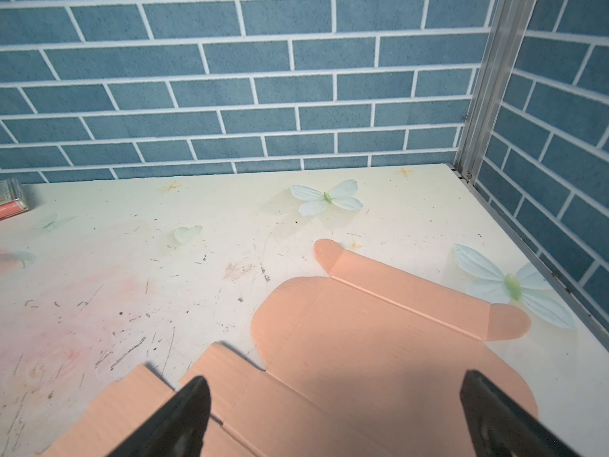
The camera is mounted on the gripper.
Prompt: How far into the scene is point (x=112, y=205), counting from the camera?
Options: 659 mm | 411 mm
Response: 411 mm

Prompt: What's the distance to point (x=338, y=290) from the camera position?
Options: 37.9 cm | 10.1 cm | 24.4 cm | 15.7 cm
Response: 24.4 cm

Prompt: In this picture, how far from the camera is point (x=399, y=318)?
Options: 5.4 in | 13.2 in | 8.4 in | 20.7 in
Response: 8.4 in

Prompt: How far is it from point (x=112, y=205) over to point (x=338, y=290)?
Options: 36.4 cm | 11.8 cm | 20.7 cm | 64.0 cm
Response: 36.4 cm

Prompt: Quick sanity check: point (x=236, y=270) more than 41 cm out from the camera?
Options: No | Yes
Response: No

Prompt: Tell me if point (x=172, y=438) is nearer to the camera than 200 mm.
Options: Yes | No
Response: Yes

